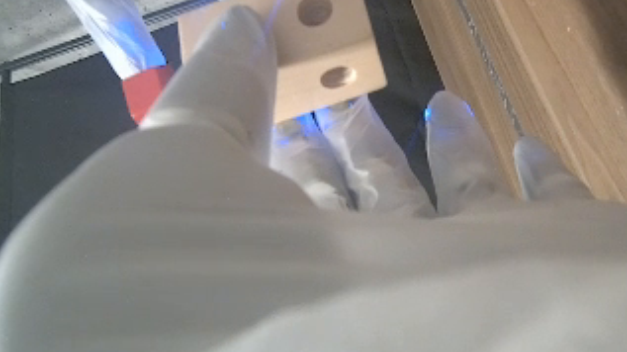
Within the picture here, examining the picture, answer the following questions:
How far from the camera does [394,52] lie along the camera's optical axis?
74.9 centimetres

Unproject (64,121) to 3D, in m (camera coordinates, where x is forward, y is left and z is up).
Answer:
(0.959, 0.467, 0.096)

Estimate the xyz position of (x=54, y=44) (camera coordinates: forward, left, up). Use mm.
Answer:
(1022, 515, 248)

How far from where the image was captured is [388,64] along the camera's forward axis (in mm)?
745

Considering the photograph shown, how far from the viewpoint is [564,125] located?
263mm

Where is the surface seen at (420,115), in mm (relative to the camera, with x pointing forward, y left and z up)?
(691, -176, 89)

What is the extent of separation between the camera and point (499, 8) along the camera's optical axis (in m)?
0.322

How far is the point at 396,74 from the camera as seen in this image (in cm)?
73.2

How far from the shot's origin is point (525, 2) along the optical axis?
27.4 centimetres

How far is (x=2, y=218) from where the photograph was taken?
2.993 feet

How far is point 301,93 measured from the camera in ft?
0.485

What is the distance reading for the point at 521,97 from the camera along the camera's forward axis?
1.092 ft
